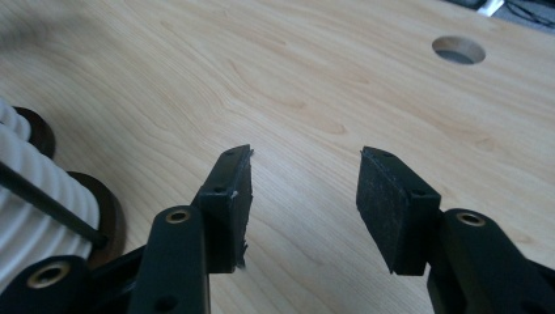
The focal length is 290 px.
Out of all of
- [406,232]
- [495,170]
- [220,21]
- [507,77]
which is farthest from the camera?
[220,21]

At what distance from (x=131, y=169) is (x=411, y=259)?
0.196m

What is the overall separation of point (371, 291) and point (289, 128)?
0.127m

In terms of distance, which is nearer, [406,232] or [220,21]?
[406,232]

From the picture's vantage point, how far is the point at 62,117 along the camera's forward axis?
0.243 meters

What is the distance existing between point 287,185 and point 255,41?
180 mm

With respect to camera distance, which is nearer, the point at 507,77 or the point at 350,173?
the point at 350,173

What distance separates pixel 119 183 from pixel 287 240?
0.125 m

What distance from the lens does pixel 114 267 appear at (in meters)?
0.063

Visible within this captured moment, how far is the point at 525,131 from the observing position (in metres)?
0.219

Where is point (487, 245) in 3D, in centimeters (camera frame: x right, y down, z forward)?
(4.4, 1.8, 5.9)

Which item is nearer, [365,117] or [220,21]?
[365,117]

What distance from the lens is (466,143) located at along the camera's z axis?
0.214 metres

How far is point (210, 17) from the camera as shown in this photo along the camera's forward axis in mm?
334

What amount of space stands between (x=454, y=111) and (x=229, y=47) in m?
0.220

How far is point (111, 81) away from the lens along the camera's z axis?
269 millimetres

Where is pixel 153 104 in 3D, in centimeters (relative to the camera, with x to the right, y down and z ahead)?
(-10.8, -4.6, 24.9)

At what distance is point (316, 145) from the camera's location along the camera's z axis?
0.217 m

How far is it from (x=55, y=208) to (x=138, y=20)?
0.284m

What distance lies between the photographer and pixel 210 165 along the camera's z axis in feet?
0.685

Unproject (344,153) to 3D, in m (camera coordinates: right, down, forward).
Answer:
(0.051, -0.002, 0.212)

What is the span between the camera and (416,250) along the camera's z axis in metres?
0.076

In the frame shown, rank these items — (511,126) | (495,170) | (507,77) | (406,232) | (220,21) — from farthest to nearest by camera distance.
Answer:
(220,21)
(507,77)
(511,126)
(495,170)
(406,232)
